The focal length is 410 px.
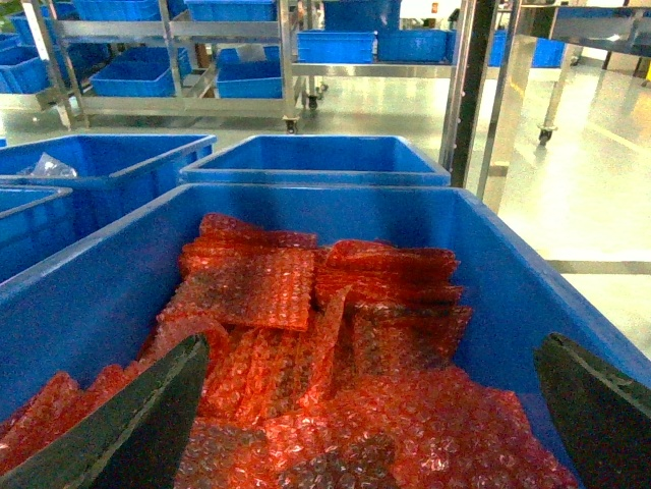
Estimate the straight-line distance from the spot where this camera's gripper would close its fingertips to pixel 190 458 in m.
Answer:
0.165

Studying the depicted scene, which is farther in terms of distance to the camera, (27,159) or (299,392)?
(27,159)

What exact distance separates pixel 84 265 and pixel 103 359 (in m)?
0.075

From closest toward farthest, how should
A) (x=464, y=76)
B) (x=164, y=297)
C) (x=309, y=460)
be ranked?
1. (x=309, y=460)
2. (x=164, y=297)
3. (x=464, y=76)

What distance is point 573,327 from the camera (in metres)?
0.220

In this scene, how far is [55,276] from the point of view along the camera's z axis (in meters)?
0.271

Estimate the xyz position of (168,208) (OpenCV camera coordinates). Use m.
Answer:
(-0.172, -0.047, 0.431)

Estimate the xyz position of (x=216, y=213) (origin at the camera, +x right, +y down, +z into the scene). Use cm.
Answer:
(-13.5, -4.7, 47.9)

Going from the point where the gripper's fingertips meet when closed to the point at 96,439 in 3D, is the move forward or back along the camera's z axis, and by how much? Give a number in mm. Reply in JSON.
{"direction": "back", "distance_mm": 36}

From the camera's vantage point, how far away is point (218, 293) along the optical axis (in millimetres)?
391

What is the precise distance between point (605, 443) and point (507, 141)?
0.739 metres

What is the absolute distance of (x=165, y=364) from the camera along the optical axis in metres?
0.085

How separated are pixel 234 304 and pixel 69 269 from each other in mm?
134

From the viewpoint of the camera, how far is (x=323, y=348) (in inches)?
12.31

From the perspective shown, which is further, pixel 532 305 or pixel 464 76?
pixel 464 76

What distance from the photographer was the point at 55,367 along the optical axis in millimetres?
268

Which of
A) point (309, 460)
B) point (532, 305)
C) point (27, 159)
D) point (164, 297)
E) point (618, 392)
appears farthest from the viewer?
point (27, 159)

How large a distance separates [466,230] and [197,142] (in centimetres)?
62.2

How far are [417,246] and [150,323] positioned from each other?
318 mm

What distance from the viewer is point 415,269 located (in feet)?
1.386

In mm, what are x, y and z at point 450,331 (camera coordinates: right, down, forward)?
(116, 77, 404)

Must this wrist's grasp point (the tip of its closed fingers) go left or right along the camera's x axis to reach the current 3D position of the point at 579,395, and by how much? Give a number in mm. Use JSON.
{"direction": "right", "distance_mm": 43}

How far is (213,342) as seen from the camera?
12.19 inches

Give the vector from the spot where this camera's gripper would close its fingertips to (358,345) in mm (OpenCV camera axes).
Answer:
(14, 58, 260)

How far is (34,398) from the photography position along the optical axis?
0.804ft

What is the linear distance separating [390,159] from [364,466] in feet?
2.660
